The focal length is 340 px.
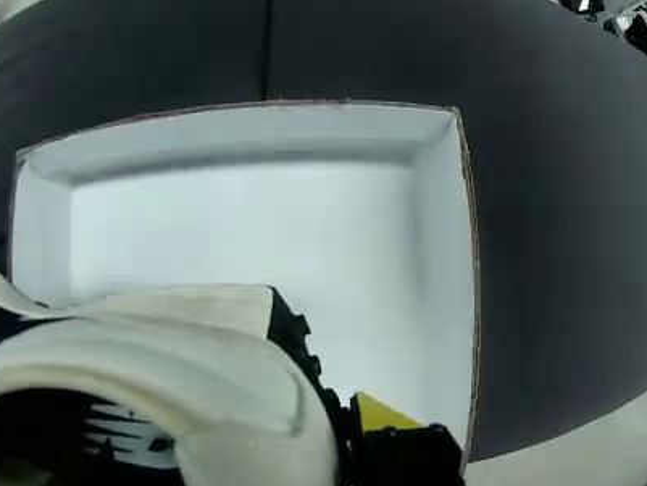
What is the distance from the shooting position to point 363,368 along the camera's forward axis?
30.3 cm

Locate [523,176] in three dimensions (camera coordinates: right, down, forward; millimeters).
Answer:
(232, -82, 342)

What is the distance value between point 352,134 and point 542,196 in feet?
0.817

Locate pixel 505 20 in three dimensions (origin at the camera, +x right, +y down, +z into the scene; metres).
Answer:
(0.265, -0.336, 0.368)

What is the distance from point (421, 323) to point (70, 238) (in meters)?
0.378

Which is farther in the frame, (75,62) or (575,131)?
(575,131)

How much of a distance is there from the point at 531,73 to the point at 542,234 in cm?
22.8

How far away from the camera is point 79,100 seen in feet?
1.020

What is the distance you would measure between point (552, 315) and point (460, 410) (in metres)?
0.199

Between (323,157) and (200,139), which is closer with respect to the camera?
(200,139)

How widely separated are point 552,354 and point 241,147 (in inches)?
16.28

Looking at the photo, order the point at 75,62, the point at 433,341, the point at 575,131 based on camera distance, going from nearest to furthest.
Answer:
1. the point at 433,341
2. the point at 75,62
3. the point at 575,131

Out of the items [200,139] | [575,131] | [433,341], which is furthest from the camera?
[575,131]

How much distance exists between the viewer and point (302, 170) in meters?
0.319

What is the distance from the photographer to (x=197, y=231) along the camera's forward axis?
0.307 metres

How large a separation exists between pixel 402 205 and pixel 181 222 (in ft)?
0.698

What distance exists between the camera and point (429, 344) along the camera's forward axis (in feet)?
0.969

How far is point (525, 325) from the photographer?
0.326m

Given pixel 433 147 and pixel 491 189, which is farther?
pixel 491 189

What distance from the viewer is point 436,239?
0.285 metres

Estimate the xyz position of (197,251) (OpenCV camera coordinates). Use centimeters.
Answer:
(-11.8, 0.6, 30.6)

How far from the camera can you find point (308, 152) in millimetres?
313

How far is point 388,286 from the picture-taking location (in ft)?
1.026
